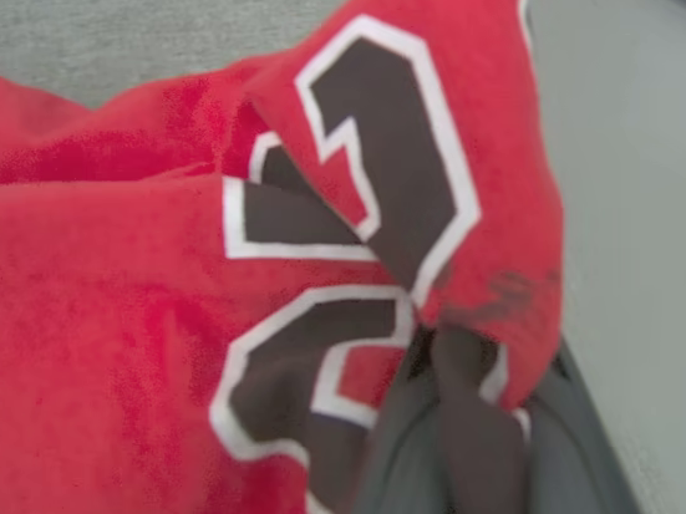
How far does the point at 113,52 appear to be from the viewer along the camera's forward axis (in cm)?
18.5

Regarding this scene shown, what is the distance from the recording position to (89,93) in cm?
18.0

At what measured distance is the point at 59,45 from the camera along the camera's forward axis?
183 mm

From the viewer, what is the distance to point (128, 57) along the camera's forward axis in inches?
7.30

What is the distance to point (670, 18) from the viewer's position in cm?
64.0

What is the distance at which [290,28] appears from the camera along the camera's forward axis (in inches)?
7.79

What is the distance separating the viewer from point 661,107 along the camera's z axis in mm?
596
